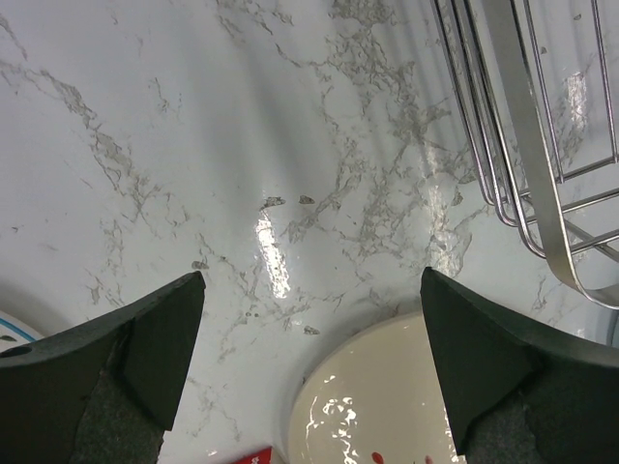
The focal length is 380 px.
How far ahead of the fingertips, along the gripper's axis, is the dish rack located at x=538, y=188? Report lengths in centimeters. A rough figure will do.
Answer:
About 1 centimeter.
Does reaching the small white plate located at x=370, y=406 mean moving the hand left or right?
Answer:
Right.
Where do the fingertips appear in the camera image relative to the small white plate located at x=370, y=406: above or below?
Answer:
The fingertips appear above the small white plate located at x=370, y=406 in the camera image.
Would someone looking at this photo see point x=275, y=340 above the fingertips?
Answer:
No.
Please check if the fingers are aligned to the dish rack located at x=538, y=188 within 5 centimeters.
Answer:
No.
